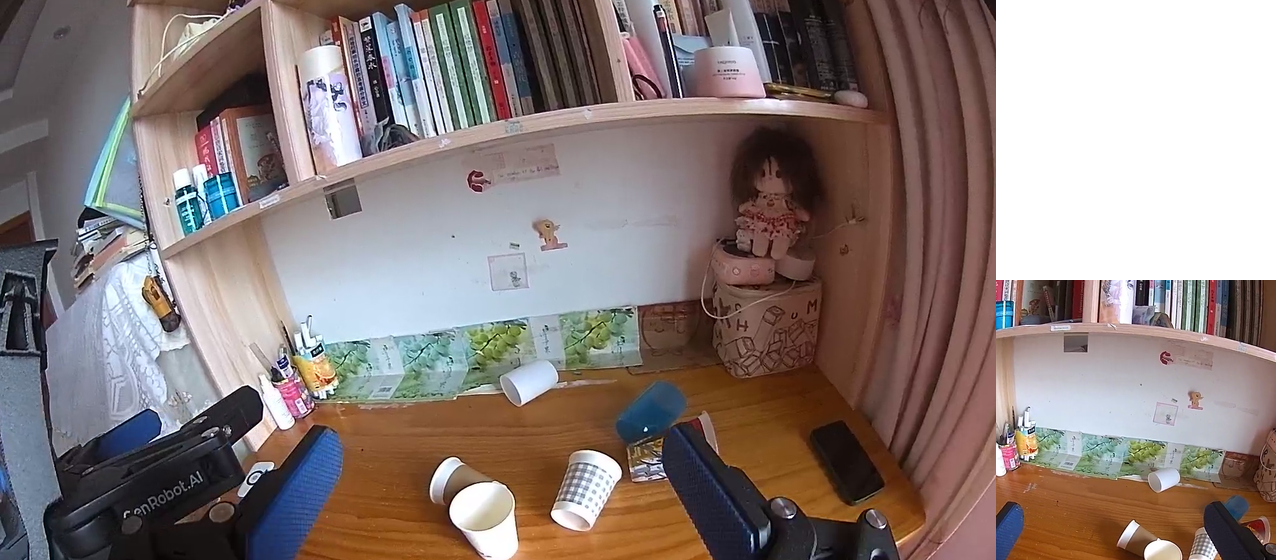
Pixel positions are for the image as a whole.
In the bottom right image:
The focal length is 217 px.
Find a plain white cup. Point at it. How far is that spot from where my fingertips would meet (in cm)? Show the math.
Where the fingertips would meet: pixel (1111, 498), depth ≈ 13.1 cm
Plain white cup: pixel (1163, 480), depth ≈ 61.8 cm
Ahead = object depth − fingertip depth = 61.8 − 13.1 = 48.7 cm
Right of the fingertips ≈ 15.3 cm
Down from the fingertips ≈ 7.9 cm
Straight-line distance = √(ahead² + right² + down²) = √(48.7² + 15.3² + 7.9²) = 51.7 cm
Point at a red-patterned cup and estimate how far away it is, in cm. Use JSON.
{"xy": [1258, 528], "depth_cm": 39.9}
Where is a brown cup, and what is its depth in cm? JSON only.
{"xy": [1136, 538], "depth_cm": 42.1}
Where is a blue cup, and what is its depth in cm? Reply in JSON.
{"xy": [1238, 505], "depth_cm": 50.2}
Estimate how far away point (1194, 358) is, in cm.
58.4
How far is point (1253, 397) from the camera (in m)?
0.59
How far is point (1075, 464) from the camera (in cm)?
75.7
